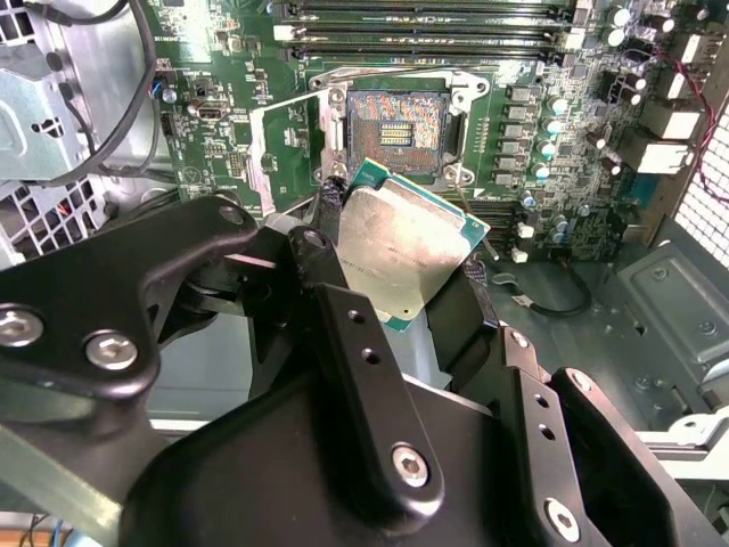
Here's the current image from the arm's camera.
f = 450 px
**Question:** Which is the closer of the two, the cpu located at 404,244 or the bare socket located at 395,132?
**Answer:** The cpu

